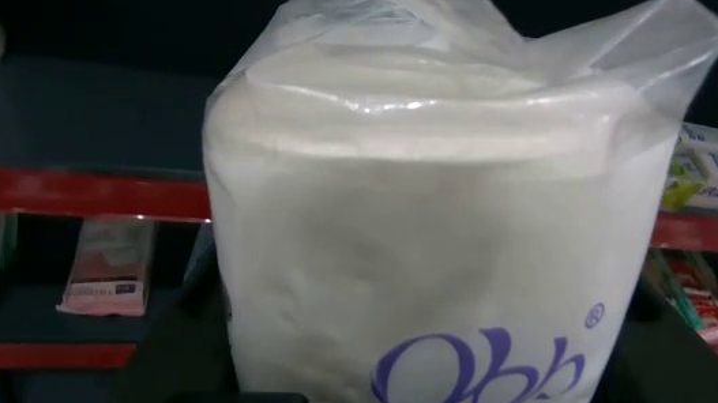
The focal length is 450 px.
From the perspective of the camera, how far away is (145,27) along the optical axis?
0.477 metres

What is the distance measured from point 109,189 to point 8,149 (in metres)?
0.087

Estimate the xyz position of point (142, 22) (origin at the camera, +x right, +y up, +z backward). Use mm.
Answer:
(-232, 192, -477)

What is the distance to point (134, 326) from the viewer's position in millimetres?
688

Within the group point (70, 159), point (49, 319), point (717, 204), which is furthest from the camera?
point (49, 319)

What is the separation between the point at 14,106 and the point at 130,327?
0.408m

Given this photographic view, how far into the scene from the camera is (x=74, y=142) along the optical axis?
38.0cm

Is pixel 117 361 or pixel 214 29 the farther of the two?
pixel 117 361

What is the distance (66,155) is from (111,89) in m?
0.086

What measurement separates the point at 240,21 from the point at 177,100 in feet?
0.431

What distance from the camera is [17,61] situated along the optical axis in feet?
1.386

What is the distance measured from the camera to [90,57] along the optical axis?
1.481 ft

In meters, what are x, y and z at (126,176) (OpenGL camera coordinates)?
(-0.192, 0.021, -0.368)

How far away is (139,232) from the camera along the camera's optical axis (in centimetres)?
73.0

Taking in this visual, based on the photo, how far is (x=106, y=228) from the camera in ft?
2.388

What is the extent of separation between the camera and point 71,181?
14.32 inches

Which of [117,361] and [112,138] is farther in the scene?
[117,361]

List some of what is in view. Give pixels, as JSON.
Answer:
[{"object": "held roll pack", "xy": [425, 256]}]
